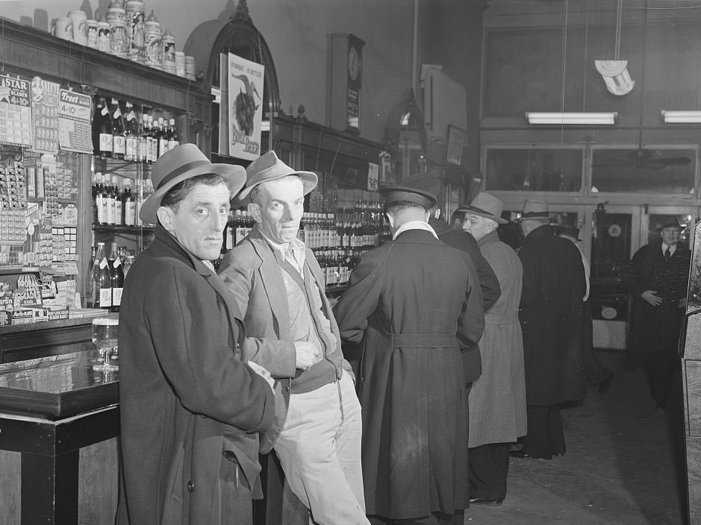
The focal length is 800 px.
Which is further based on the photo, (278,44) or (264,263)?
(278,44)

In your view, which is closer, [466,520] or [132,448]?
[132,448]

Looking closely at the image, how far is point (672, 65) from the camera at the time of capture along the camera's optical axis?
609 cm

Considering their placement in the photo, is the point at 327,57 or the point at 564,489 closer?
the point at 564,489

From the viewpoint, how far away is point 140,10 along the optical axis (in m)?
4.55

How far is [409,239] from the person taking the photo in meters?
3.36

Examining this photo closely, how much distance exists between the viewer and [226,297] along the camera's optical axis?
2000mm

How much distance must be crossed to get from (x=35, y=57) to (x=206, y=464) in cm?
275

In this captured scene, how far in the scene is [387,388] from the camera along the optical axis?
340cm

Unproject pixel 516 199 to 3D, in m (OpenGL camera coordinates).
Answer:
(1.33, 0.50, -6.41)

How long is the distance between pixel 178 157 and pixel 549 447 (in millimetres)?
3851

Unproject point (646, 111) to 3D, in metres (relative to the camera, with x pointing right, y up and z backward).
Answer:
(2.28, 1.17, -6.18)

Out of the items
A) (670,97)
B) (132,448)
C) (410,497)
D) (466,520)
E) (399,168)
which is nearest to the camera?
(132,448)

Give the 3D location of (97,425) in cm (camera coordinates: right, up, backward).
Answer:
(-69, -45, -220)

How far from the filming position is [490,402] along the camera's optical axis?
4.33 metres

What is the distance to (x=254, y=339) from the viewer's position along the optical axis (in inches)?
90.7

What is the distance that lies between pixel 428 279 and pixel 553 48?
12.6 ft

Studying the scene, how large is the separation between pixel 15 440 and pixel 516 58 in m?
5.41

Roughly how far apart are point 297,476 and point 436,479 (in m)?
1.05

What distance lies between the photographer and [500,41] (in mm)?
6641

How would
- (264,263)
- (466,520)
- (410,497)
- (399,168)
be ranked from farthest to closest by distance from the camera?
1. (399,168)
2. (466,520)
3. (410,497)
4. (264,263)

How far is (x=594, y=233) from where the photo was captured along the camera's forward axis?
6.37 m

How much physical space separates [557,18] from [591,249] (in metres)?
1.89
